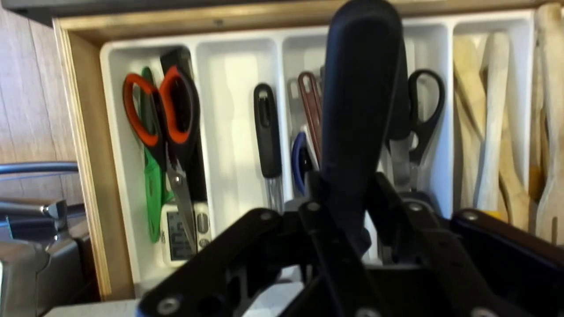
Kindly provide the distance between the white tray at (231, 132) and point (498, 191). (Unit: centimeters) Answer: Around 32.4 centimeters.
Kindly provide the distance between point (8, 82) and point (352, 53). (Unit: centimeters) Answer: Around 143.2 centimeters.
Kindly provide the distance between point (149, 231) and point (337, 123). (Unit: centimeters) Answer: Around 34.7 centimeters.
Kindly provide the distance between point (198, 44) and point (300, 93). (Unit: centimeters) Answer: Around 12.4 centimeters.
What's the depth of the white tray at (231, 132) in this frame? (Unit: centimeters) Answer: I'd estimate 40.2 centimeters.
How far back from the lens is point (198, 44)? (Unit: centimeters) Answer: 34.4 centimeters from the camera.
